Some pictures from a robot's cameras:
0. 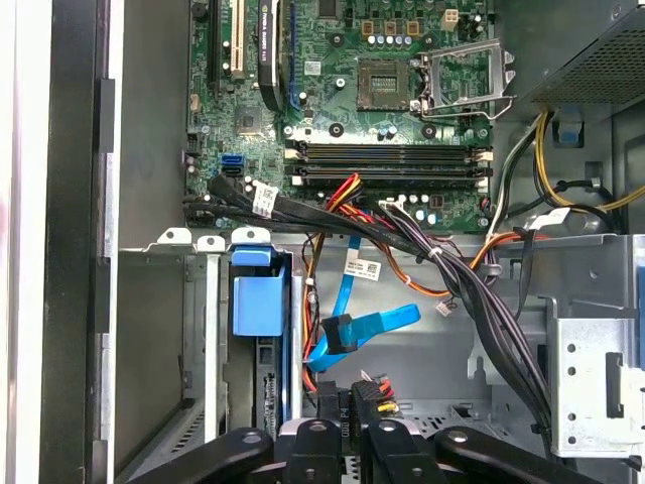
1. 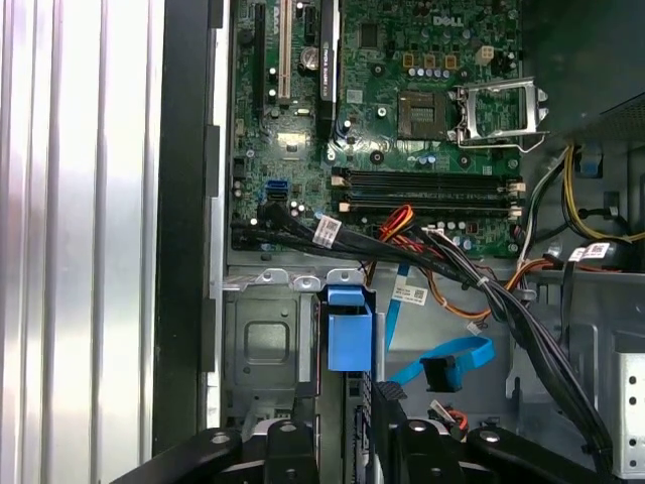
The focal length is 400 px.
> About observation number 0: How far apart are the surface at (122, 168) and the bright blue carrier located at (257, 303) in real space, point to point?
Around 8.5 cm.
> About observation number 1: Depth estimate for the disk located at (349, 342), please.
Around 18.9 cm.
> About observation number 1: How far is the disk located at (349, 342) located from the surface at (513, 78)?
Around 28.9 cm.
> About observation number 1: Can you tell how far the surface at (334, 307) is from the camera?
Around 19.2 cm.
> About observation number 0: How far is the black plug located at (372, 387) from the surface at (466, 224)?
Around 20.3 cm.
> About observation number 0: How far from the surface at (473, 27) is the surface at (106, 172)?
Around 30.2 cm.
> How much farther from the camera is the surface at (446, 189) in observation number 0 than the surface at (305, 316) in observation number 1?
12.9 cm.
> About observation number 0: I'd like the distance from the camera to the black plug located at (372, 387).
Around 15.7 cm.
